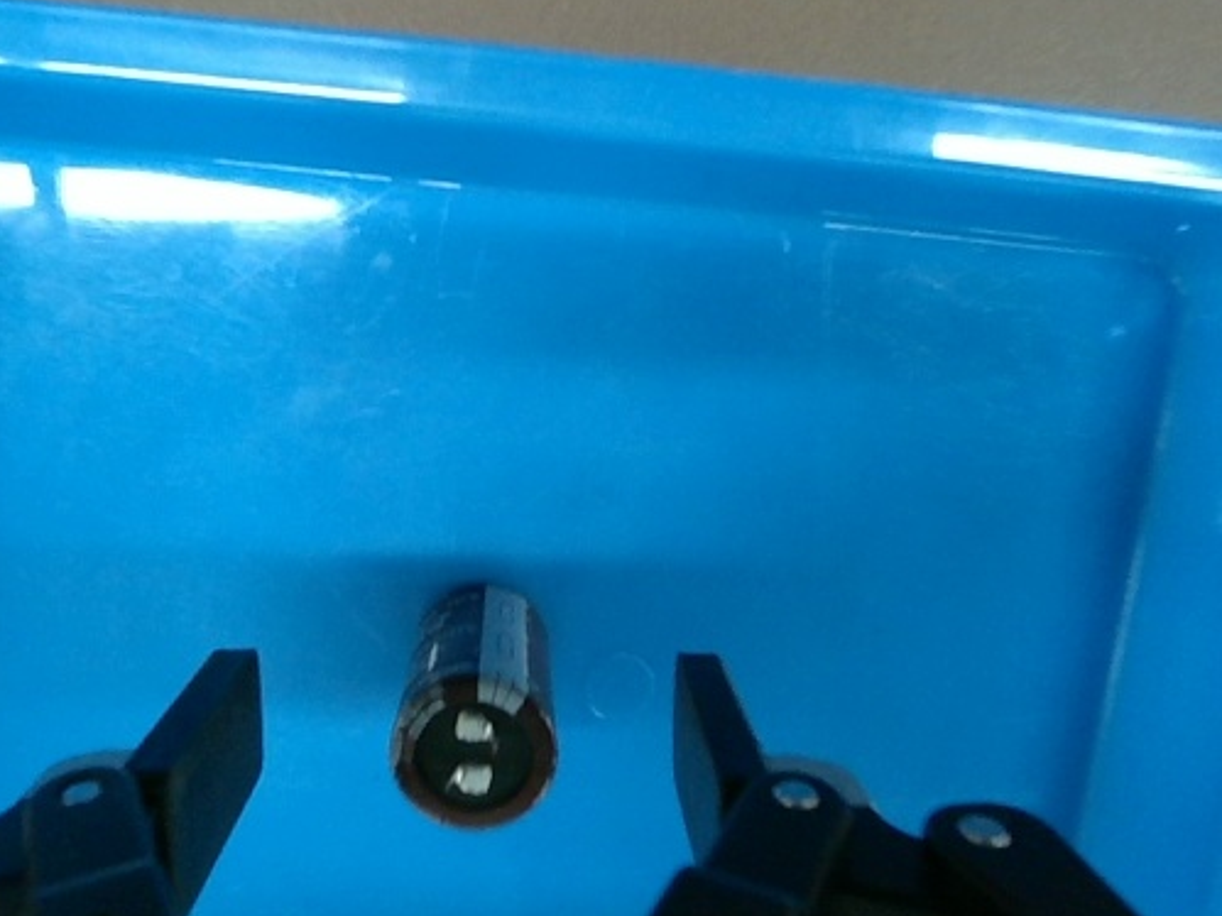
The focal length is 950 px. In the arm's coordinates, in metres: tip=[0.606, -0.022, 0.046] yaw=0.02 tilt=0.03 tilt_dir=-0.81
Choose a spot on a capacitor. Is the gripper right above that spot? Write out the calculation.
Capacitor: pixel (471, 709)
Where the gripper would land: (467, 701)
Gap right in the image ≈ 0.001 m
Gap up in the image ≈ -0.002 m
Image right, in the arm's axes = (cos(yaw), sin(yaw)) = (cos(0.02), sin(0.02)) = (1.000, 0.020)
Image up, in the arm's axes = (-sin(yaw), cos(yaw)) = (-0.020, 1.000)
Move = gap right × image right + gap up × image up = 0.001 × (1.000, 0.020) + (-0.002) × (-0.020, 1.000) = (0.001, -0.002) m
New position = tip + move = (0.606, -0.022) + (0.001, -0.002) = (0.607, -0.024) m
Length of the move = √(0.001² + (-0.002)²) = 0.002 m
Lined up (within 0.02 m)? 0.002 < 0.02, so yes
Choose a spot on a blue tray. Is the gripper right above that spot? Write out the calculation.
Blue tray: pixel (28, 410)
Where the gripper would land: (467, 701)
Gap right in the image ≈ -0.096 m
Gap up in the image ≈ 0.050 m
Image right, in the arm's axes = (cos(yaw), sin(yaw)) = (cos(0.02), sin(0.02)) = (1.000, 0.020)
Image up, in the arm's axes = (-sin(yaw), cos(yaw)) = (-0.020, 1.000)
Move = gap right × image right + gap up × image up = -0.096 × (1.000, 0.020) + 0.050 × (-0.020, 1.000) = (-0.097, 0.048) m
New position = tip + move = (0.606, -0.022) + (-0.097, 0.048) = (0.509, 0.026) m
Length of the move = √((-0.097)² + 0.048²) = 0.108 m
Lined up (within 0.02 m)? 0.108 ≥ 0.02, so no
